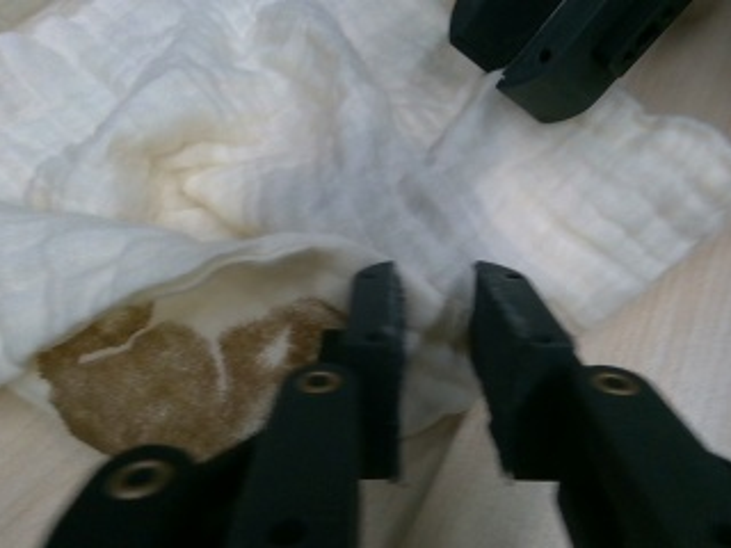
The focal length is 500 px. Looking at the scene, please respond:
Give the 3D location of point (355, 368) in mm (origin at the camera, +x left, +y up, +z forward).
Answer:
(1, -14, 73)

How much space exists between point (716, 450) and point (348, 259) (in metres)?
0.093

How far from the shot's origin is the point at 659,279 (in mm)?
123

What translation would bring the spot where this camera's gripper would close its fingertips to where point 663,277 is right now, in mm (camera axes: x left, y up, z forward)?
(-62, 7, 12)

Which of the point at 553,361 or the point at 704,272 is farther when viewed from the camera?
the point at 704,272

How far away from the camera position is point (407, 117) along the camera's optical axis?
0.503 feet

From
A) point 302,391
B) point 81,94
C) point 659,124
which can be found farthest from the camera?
point 81,94

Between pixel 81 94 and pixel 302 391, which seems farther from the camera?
pixel 81 94

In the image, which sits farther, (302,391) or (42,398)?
(42,398)

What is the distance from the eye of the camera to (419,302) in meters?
0.091

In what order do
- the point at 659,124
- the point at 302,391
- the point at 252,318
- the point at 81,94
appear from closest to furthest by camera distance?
the point at 302,391
the point at 252,318
the point at 659,124
the point at 81,94

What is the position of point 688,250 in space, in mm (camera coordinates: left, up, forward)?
(-81, 6, 120)

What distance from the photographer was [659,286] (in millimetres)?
124

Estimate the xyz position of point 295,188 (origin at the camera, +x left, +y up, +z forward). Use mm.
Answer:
(14, 18, 104)

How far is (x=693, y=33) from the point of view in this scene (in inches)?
6.45

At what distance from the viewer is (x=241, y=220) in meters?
0.110

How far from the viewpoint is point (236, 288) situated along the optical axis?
0.087 meters

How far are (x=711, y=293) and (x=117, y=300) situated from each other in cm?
13.5

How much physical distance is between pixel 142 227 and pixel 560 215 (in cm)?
8.0

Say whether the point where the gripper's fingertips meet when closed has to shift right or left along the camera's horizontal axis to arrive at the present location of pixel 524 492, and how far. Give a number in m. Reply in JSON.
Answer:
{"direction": "right", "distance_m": 0.018}

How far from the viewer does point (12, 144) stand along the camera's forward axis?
157 mm

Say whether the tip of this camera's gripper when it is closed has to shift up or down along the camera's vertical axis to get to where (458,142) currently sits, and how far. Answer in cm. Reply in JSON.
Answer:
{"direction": "up", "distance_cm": 3.7}

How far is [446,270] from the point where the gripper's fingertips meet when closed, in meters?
0.021

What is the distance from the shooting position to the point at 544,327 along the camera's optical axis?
2.91 inches

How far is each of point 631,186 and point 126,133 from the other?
0.110 m

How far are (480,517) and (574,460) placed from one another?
0.048 meters

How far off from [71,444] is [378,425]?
0.082 m
